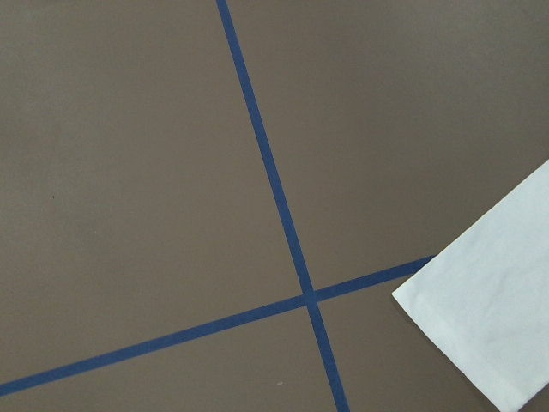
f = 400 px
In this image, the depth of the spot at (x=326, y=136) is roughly 38 cm.
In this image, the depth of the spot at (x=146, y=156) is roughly 39 cm.
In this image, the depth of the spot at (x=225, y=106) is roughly 39 cm.
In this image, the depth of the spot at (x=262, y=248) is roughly 36 cm.
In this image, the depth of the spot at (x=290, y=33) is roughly 40 cm.
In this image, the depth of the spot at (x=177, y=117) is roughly 39 cm.
